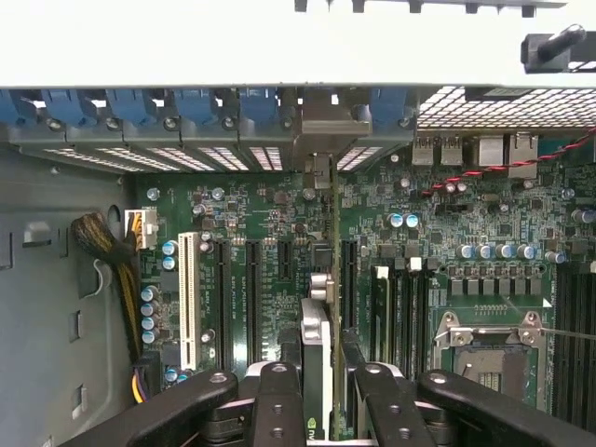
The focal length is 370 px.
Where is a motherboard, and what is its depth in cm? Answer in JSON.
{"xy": [448, 283], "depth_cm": 23.9}
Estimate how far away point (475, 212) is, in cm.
23.8
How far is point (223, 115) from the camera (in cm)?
12.5
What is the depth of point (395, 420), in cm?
7.9
